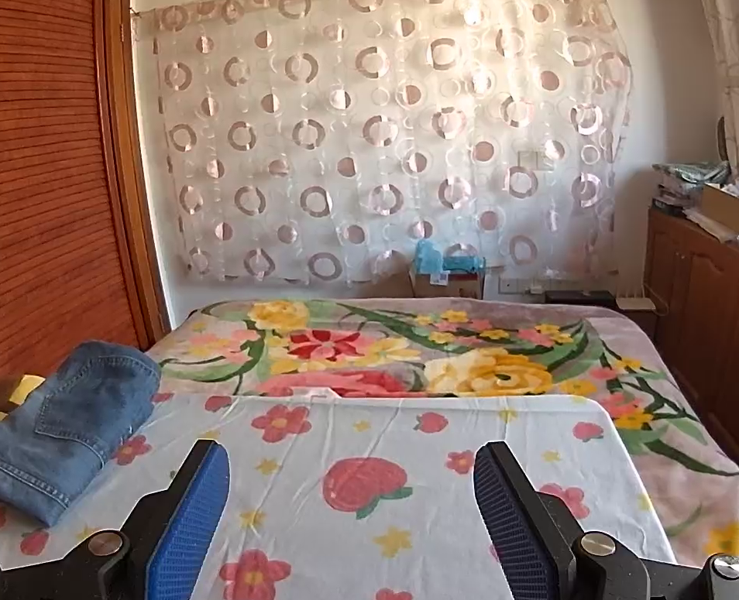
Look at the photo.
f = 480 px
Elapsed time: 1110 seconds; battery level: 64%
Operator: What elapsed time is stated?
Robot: The stated elapsed time is 1110 seconds.
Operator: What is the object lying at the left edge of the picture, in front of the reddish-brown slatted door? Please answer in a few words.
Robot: Folded blue denim jeans
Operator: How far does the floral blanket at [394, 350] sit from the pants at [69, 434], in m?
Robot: 0.929 m
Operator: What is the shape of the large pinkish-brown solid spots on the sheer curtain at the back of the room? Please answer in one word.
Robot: Round
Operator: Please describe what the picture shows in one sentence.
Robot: The picture shows a bedroom in which a gripper reaches over a white cloth with a fruit and flower print, with folded denim, a floral-covered bed and a patterned sheer curtain beyond it.
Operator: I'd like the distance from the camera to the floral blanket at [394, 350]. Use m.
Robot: 1.248 m
